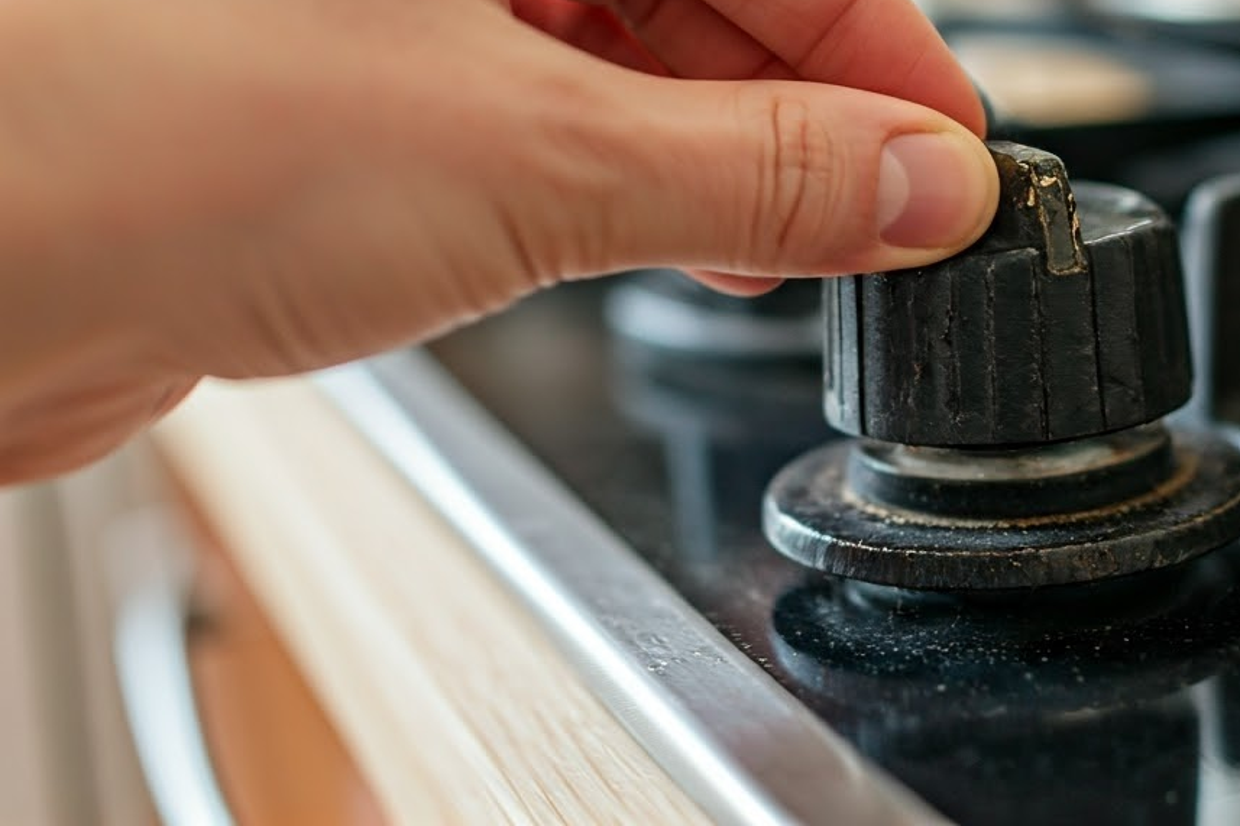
The width across the knob ridged grip works out to 39 mm.
The camera is separated from the knob ridged grip by 291 mm.
